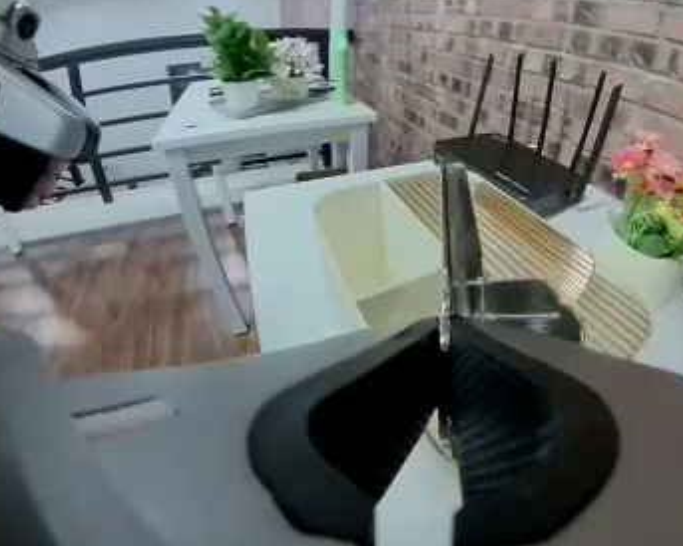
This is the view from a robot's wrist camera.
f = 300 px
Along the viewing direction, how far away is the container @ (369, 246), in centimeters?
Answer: ~27.5 centimeters
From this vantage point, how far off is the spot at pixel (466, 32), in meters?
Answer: ~0.589 meters
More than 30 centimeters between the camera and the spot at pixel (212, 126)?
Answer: yes
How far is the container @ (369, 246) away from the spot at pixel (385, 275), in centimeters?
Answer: ~3.9 centimeters
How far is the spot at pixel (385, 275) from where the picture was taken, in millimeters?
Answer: ~297 millimeters
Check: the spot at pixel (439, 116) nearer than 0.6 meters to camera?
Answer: no
